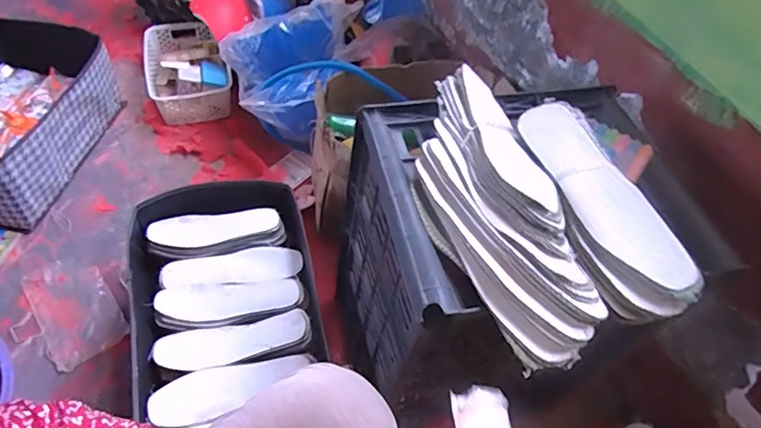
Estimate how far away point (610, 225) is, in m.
0.451
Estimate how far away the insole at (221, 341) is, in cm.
74.1
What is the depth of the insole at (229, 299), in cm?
79.7
